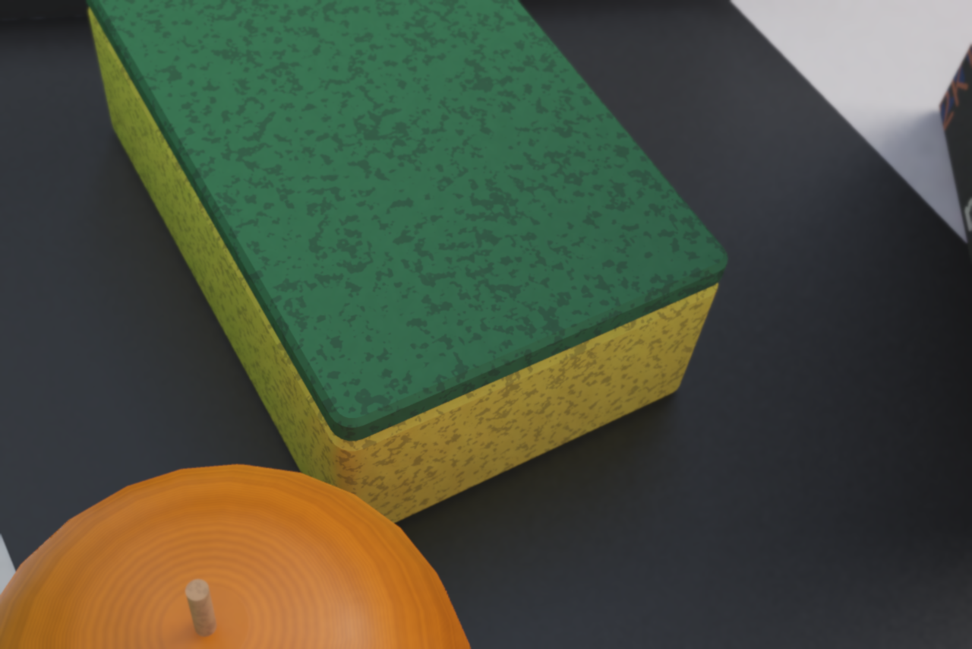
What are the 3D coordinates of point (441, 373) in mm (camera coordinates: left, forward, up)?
(7, 195, -8)

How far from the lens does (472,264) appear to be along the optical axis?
20.8cm

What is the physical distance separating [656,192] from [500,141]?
1.13 inches

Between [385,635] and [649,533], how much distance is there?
8.6 centimetres

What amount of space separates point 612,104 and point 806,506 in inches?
4.16

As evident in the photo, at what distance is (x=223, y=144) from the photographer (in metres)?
0.218

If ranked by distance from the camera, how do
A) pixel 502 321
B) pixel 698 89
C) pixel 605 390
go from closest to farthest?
pixel 502 321 → pixel 605 390 → pixel 698 89

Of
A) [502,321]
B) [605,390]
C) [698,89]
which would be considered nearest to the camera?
[502,321]

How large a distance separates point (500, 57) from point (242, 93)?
1.90 inches

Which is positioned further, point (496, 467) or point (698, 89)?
point (698, 89)

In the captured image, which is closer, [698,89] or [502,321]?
[502,321]

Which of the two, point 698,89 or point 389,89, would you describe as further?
point 698,89

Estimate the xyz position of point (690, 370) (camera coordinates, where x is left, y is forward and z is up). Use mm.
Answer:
(-40, 250, -9)

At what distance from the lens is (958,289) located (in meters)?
0.268

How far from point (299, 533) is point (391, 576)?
13mm

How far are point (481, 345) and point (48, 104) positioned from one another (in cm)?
13.2

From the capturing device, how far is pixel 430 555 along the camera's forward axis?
0.222 m

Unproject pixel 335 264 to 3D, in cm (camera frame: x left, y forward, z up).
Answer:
(2.4, 20.5, 1.0)

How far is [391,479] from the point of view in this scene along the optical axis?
8.21 inches

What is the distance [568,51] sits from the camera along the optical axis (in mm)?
300

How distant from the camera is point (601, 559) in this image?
0.735ft

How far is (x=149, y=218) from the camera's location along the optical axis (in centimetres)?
26.0

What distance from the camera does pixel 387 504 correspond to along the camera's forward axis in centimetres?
21.5
